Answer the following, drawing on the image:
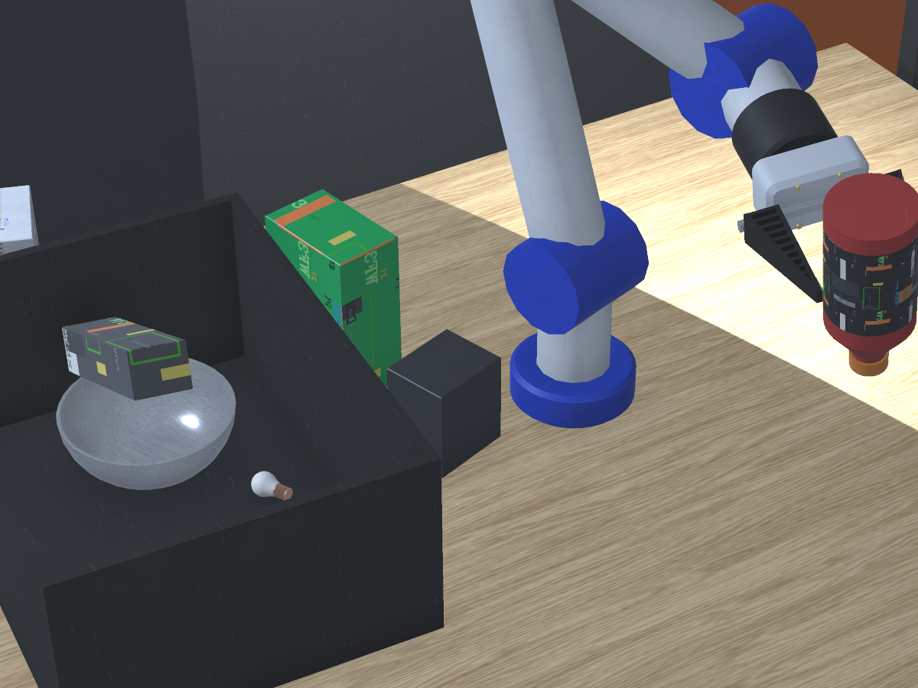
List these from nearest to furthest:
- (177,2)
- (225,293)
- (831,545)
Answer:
(831,545) < (225,293) < (177,2)

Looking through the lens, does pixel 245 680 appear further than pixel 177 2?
No

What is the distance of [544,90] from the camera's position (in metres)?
1.714

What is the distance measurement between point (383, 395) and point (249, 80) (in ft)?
2.641

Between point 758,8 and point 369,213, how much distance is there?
1.674ft

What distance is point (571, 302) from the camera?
5.778 ft

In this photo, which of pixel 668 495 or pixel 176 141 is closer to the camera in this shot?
pixel 668 495

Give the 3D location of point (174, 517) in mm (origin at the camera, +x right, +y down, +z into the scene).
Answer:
(-234, 143, 1754)

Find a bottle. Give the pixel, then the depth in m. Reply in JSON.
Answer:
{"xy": [870, 267], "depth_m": 1.516}

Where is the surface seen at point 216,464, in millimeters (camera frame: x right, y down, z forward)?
(-205, 102, 1809)

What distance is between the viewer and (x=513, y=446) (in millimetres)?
1829

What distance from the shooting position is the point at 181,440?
5.995ft

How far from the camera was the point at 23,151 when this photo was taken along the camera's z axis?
2229 millimetres

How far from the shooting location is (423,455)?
61.23 inches

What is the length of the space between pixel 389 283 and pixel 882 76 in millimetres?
757

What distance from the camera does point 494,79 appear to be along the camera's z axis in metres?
1.726

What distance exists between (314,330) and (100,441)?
0.765 feet

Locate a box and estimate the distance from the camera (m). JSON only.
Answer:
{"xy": [128, 358], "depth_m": 1.633}

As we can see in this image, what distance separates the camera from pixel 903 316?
156.3cm
